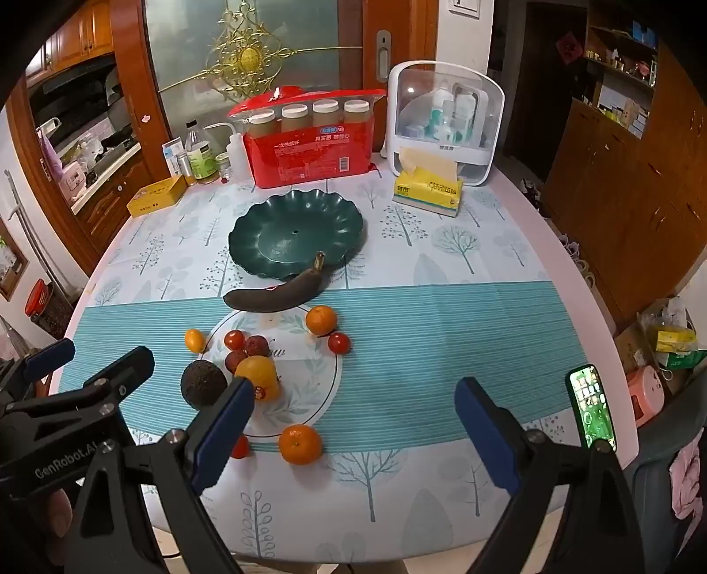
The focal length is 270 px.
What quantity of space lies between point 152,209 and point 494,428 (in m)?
0.853

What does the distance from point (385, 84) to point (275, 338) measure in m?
0.689

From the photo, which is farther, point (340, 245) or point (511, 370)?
point (340, 245)

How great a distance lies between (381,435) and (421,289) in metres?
0.218

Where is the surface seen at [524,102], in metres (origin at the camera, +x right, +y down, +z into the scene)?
(1.889, -2.246, 1.915)

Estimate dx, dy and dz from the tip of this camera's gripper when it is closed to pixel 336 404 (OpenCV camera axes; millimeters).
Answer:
(-22, 81, 170)

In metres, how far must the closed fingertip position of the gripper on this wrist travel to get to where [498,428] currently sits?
0.072

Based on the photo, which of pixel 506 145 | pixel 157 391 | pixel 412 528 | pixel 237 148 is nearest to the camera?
pixel 412 528

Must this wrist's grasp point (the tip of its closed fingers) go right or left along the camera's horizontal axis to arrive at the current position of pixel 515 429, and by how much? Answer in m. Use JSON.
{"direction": "right", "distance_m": 0.054}

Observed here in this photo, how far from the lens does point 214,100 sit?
53.1 centimetres

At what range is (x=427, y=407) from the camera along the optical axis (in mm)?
294

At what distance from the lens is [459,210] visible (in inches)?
20.38

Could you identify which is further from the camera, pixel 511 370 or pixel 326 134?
pixel 326 134

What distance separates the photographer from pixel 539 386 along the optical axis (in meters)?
0.296

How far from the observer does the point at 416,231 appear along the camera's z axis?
1.563 ft

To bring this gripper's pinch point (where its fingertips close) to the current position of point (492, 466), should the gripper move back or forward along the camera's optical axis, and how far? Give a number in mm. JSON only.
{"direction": "back", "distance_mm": 56}

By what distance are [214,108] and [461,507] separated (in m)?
1.006

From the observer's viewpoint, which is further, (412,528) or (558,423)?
(558,423)

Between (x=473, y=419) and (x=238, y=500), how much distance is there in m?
0.285

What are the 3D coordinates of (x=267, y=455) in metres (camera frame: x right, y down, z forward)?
(-0.100, 0.172, 0.262)

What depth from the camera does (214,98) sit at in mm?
526

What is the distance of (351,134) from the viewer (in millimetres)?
503

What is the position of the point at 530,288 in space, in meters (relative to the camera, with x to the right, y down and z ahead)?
(0.303, -0.027, 0.395)

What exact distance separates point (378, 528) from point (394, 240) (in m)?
0.431

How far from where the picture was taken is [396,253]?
441 mm

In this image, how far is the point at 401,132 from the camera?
49.8cm

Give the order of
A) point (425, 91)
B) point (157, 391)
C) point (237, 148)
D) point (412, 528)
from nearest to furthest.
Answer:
point (412, 528)
point (157, 391)
point (425, 91)
point (237, 148)
